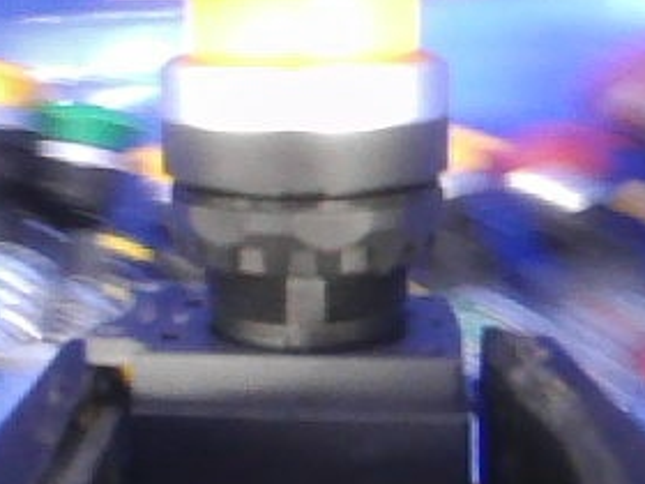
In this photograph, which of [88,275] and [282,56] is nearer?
[282,56]

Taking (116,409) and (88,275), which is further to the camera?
(88,275)

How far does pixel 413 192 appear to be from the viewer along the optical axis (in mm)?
102

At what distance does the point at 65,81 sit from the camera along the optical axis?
369 millimetres

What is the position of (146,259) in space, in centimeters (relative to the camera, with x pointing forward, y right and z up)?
(33.1, -5.2, -0.5)

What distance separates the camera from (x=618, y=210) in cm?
32.3

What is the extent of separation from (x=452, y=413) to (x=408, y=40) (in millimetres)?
33

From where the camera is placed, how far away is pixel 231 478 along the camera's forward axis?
10.1cm

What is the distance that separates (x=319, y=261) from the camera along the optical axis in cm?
9.8

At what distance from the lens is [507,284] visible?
1.076ft

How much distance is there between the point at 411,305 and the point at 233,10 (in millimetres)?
37

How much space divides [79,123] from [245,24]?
0.241m

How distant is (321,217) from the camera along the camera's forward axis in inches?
3.82

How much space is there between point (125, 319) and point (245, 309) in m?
0.015

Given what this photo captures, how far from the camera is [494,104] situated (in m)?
0.363

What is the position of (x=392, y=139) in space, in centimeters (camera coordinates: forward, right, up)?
(9.7, 0.6, 0.9)

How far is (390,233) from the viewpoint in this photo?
0.328ft

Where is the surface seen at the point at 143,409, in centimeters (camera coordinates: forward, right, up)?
(10.2, -1.6, -1.5)

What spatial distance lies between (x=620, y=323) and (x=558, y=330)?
0.055 ft

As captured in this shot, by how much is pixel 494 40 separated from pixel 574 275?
8.9 cm
